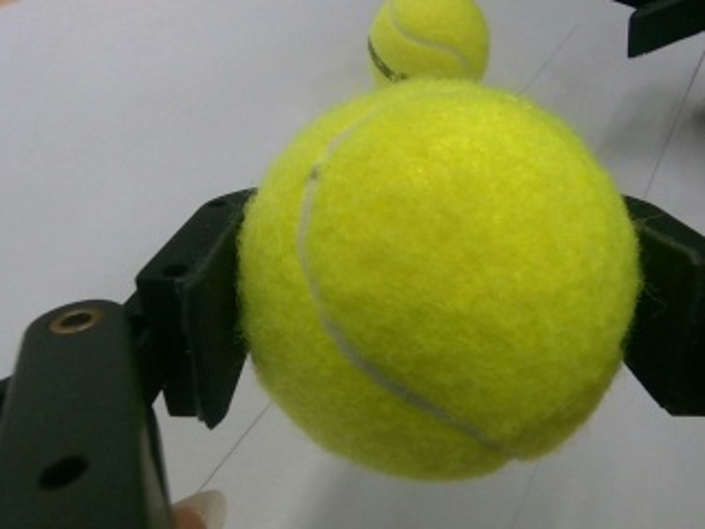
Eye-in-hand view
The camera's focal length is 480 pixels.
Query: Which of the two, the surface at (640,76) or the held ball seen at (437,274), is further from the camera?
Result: The surface at (640,76), I'd say.
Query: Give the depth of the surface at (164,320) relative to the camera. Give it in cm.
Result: Estimated at 7.6 cm.
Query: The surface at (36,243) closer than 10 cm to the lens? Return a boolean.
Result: false
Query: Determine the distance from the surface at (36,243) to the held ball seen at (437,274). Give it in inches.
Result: Approximately 8.4 in.
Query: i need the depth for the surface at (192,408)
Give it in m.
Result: I'd estimate 0.081 m.
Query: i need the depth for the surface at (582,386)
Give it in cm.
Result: Looks like 5.6 cm.
